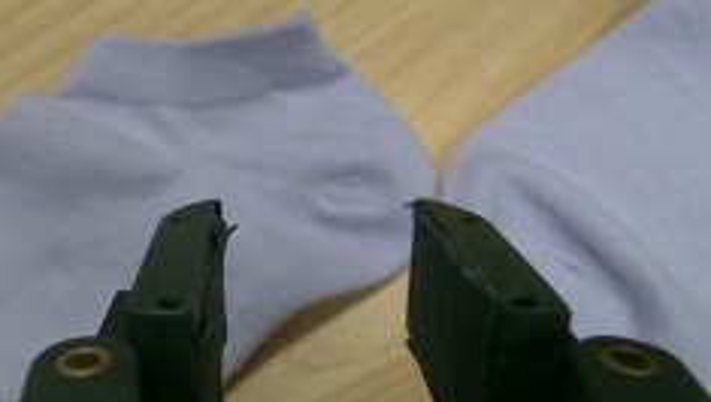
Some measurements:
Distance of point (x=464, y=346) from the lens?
8.4 centimeters.
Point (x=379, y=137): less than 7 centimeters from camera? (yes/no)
No.
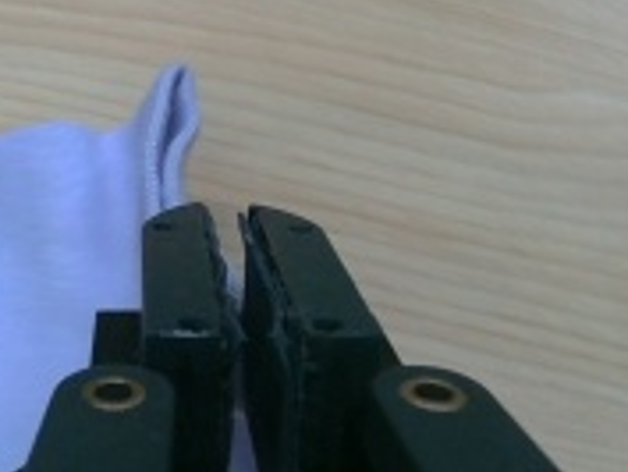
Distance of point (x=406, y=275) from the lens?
16.9 centimeters.
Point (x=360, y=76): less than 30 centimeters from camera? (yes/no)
Yes.
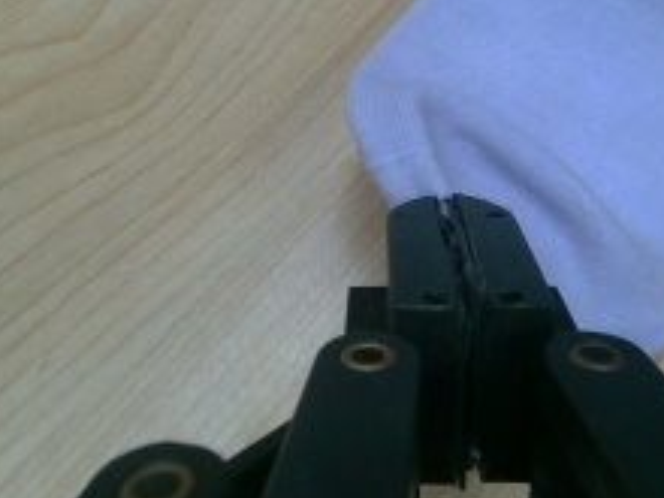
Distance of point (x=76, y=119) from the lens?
15.7 centimeters.
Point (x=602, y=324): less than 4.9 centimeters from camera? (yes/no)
No.
